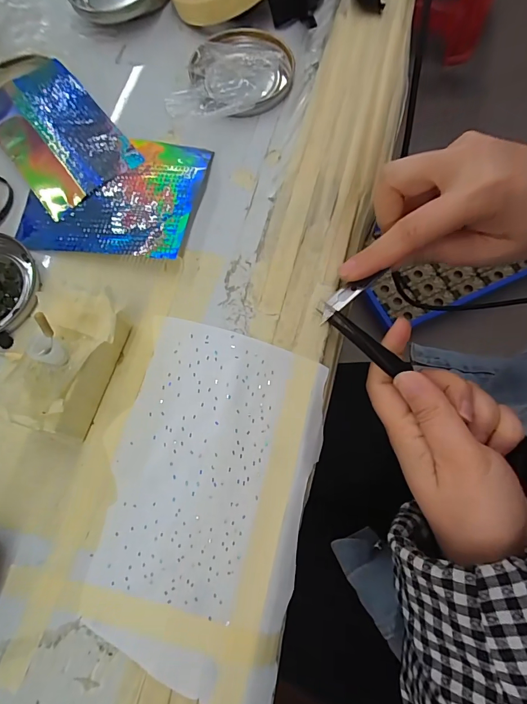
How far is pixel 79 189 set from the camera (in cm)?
26.7

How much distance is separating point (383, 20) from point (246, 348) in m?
0.297

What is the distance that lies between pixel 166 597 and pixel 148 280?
187 millimetres

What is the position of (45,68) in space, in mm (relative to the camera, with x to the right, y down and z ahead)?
(-170, -216, 303)

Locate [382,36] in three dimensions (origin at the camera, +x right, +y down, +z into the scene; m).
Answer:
(0.093, -0.246, 0.320)

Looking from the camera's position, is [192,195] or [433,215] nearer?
[433,215]

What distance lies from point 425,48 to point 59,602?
1.854 meters

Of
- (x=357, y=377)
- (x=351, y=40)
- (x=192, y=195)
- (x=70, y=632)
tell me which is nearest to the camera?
(x=70, y=632)

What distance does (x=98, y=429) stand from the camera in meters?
0.210

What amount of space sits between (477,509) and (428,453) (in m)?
0.035

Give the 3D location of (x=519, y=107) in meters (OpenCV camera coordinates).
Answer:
(1.017, -0.958, 1.601)

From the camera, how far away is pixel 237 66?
1.003 ft

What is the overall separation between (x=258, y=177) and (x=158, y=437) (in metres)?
0.194

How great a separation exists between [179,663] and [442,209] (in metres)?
0.268

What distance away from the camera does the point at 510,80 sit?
1555mm

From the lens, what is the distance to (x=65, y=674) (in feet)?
0.549

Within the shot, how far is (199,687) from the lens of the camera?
162 mm

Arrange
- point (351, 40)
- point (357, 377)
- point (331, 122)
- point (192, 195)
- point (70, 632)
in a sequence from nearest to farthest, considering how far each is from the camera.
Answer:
point (70, 632), point (192, 195), point (331, 122), point (351, 40), point (357, 377)

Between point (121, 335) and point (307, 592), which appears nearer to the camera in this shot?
point (121, 335)

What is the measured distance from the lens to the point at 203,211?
0.268m

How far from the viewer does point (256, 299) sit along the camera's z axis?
242 millimetres

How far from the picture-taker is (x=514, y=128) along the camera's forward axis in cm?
164.4

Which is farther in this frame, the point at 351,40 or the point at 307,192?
the point at 351,40
